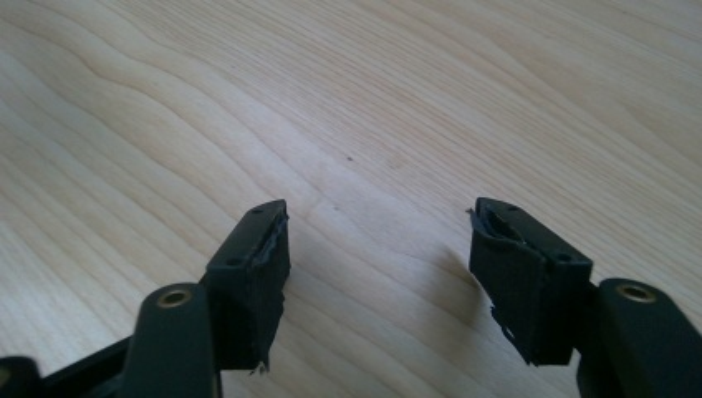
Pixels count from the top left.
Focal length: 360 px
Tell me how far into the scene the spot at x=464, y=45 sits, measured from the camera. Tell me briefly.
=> Depth: 16.3 centimeters.
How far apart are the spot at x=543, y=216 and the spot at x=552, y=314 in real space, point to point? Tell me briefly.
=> approx 6.4 centimeters
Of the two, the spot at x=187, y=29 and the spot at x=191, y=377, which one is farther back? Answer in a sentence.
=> The spot at x=187, y=29 lies farther out.
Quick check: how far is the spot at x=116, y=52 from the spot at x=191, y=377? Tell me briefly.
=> About 15.6 centimeters apart.
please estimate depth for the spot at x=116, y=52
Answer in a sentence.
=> The spot at x=116, y=52 sits about 15.2 centimeters away.
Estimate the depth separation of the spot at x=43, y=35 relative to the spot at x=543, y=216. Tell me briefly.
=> 3.3 centimeters farther.
